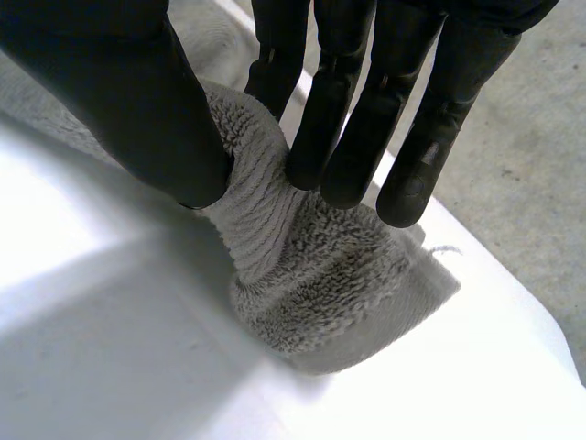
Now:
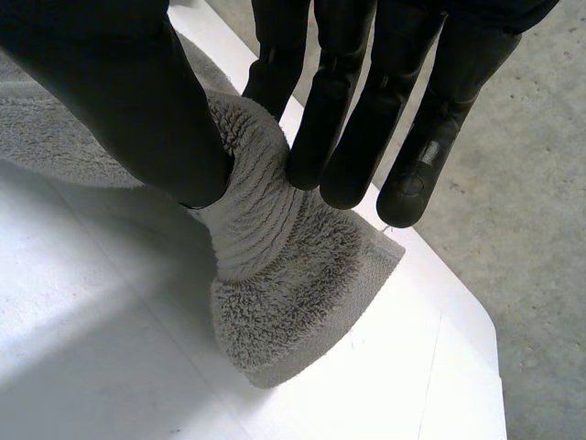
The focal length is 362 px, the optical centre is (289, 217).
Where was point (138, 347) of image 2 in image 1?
[188, 377]
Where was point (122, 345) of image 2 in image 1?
[166, 374]
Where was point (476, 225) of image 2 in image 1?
[534, 216]
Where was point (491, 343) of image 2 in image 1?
[565, 349]
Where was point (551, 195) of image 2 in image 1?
out of view
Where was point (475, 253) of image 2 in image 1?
[534, 247]
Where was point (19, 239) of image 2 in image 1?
[19, 229]
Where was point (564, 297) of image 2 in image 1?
out of view
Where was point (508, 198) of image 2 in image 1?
[572, 183]
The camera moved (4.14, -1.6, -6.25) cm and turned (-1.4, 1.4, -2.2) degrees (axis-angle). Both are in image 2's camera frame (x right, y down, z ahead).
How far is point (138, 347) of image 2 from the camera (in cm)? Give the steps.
Match in image 1: (188, 377)
Lens distortion: small
Corrected for the turn = (188, 377) rotated by (1.4, -1.4, 2.2) degrees = (174, 364)
Parallax in x = 174 - 138 = 36 px
Pixels from centre = 174 - 289 = -115 px
Depth = (focal length × move right - pixels from centre × move ahead) / parallax = (362 × 4.14 - (-115) × (-6.25)) / 36 = (1498.68 - 718.75) / 36 = 779.93 / 36 = 21.7 cm
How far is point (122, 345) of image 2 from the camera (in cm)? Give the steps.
Match in image 1: (166, 374)
Lens distortion: small
Corrected for the turn = (166, 374) rotated by (1.4, -1.4, 2.2) degrees = (152, 360)
Parallax in x = 152 - 122 = 30 px
Pixels from centre = 152 - 289 = -137 px
Depth = (focal length × move right - pixels from centre × move ahead) / parallax = (362 × 4.14 - (-137) × (-6.25)) / 30 = (1498.68 - 856.25) / 30 = 642.43 / 30 = 21.4 cm
